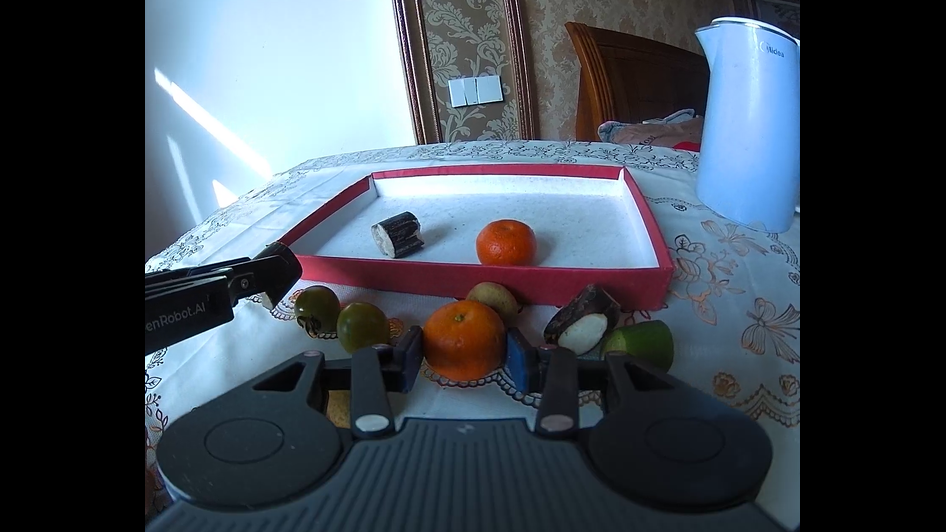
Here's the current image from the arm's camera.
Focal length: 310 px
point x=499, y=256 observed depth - 21 centimeters
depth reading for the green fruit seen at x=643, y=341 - 13 centimeters
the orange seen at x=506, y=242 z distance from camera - 21 centimeters
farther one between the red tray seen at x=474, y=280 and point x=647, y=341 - the red tray seen at x=474, y=280
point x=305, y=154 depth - 84 centimeters
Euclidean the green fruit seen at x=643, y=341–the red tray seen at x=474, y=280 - 11 centimeters
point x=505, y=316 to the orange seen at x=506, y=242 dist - 6 centimeters
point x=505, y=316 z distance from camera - 18 centimeters
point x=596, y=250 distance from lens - 24 centimeters
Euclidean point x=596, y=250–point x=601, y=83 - 101 centimeters
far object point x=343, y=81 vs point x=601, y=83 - point x=601, y=83
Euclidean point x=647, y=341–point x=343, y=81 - 98 centimeters
